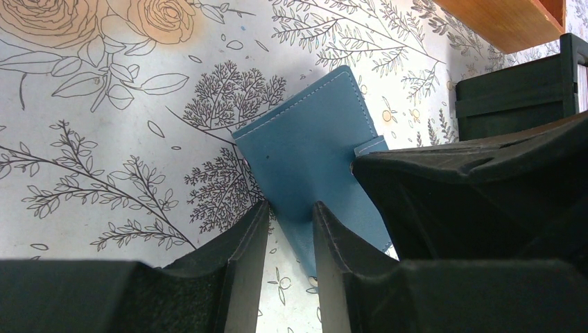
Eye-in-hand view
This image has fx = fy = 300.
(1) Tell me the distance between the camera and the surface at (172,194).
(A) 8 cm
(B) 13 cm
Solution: B
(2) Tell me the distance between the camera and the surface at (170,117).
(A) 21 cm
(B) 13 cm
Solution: B
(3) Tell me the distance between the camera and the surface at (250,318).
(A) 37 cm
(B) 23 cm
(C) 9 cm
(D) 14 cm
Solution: C
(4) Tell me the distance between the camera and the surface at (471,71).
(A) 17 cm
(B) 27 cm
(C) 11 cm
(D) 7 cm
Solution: B
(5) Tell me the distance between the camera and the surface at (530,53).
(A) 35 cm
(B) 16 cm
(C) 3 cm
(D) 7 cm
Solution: A
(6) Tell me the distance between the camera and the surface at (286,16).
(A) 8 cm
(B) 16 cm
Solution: B
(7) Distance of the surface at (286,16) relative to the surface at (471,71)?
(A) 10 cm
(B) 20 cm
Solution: B
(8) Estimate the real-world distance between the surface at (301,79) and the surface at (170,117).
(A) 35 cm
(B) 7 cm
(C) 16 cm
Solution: B
